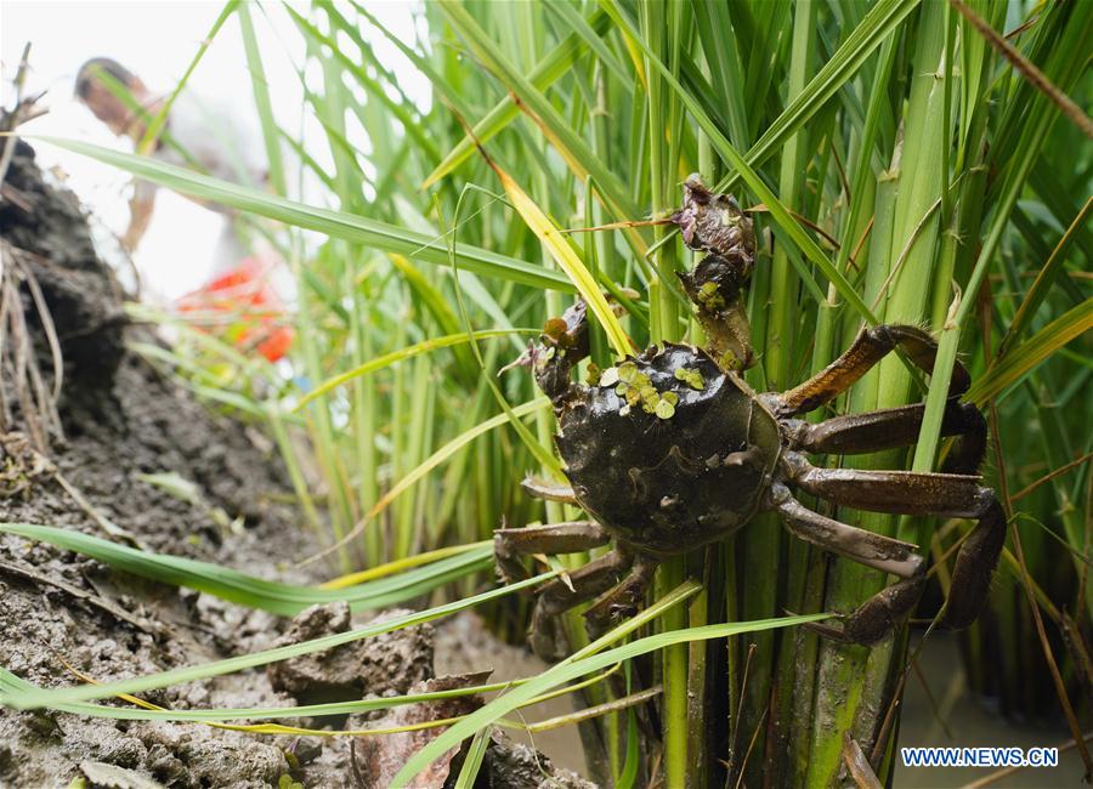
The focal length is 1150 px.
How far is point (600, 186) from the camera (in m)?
0.32
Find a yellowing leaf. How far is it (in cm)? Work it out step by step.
Pixel: (566, 261)
Edge pixels: (496, 166), (629, 351)
Size in the image = sqrt((629 - 496)^2 + (351 - 166)^2) = 228 px
Physical size ≈ 6.2 cm
Depth = focal length * physical size / size in the image = 1150 * 6.2 / 228 = 31.3 cm
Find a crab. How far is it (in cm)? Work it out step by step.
Pixel: (738, 458)
Edge pixels: (556, 436), (994, 494)
Size in the image = sqrt((994 - 556)^2 + (494 - 436)^2) = 442 px
Physical size ≈ 12.1 cm
Depth = focal length * physical size / size in the image = 1150 * 12.1 / 442 = 31.5 cm
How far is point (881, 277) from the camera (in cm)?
30.4
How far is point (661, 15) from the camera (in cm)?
29.5
